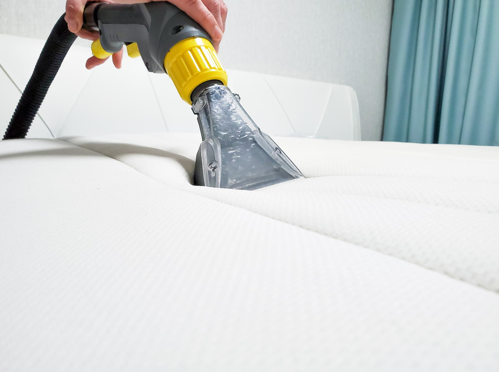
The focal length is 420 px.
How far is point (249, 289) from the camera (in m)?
0.202
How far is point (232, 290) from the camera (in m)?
0.203
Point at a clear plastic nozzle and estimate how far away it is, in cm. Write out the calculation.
Location: (236, 146)
Endpoints: (196, 99), (268, 185)
Apparent size = sqrt((268 - 196)^2 + (185 - 99)^2) = 112 px
Actual size: about 11.2 cm
Depth = focal length * actual size / apparent size = 420 * 11.2 / 112 = 42.0 cm
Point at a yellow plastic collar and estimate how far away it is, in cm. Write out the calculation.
Location: (193, 65)
Endpoints: (170, 77), (216, 53)
Apparent size = sqrt((216 - 170)^2 + (77 - 53)^2) = 52 px
Actual size: about 5.8 cm
Depth = focal length * actual size / apparent size = 420 * 5.8 / 52 = 46.8 cm
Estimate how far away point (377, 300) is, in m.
0.193
